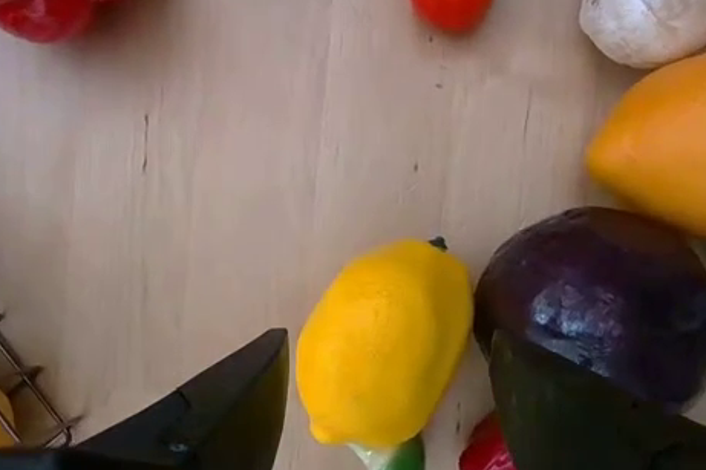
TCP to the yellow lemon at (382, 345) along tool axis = 24 millimetres
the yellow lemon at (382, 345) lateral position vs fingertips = Left by 1 millimetre
